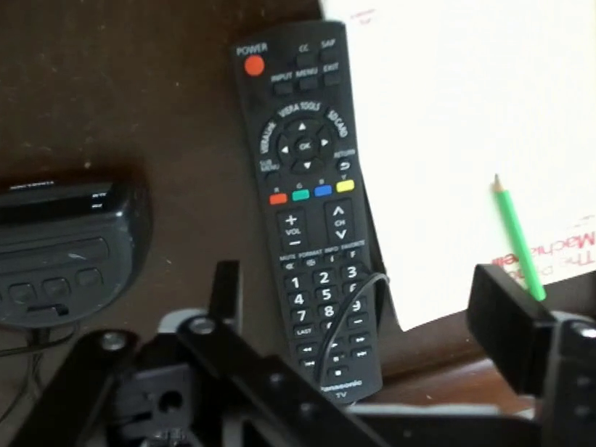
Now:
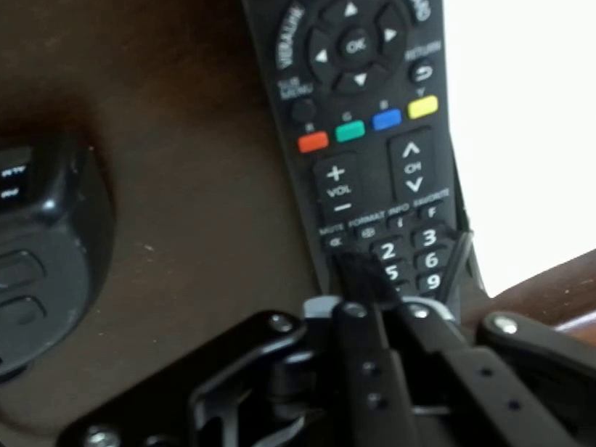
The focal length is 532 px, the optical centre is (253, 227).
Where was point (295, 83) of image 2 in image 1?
[269, 163]
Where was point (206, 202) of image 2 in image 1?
[210, 235]
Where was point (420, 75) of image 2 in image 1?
[343, 167]
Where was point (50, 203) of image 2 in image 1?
[120, 213]
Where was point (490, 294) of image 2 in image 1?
[402, 328]
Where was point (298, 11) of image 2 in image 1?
[273, 125]
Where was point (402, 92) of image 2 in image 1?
[332, 175]
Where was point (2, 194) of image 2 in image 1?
[92, 206]
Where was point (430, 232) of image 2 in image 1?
[352, 268]
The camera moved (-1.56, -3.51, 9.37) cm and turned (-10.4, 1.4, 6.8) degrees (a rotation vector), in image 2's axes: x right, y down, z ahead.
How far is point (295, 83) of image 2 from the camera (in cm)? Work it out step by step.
In image 1: (269, 163)
Lens distortion: small
Without the rotation = (269, 163) rotated by (10.4, -1.4, -6.8) degrees = (242, 61)
Parallax in x = 242 - 295 = -53 px
Pixels from centre = 242 - 253 = -11 px
Depth = (focal length * move right - pixels from centre * move ahead) / parallax = (532 * (-1.56) - (-11) * 9.37) / (-53) = (-829.92 - (-103.07)) / (-53) = -726.85 / (-53) = 13.7 cm
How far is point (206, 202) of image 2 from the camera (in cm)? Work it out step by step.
In image 1: (210, 235)
Lens distortion: small
Without the rotation = (210, 235) rotated by (10.4, -1.4, -6.8) degrees = (192, 144)
Parallax in y = 144 - 202 = -58 px
Pixels from centre = 144 - 227 = -83 px
Depth = (focal length * move down - pixels from centre * move ahead) / parallax = (532 * (-3.51) - (-83) * 9.37) / (-58) = (-1867.32 - (-777.71)) / (-58) = -1089.61 / (-58) = 18.8 cm
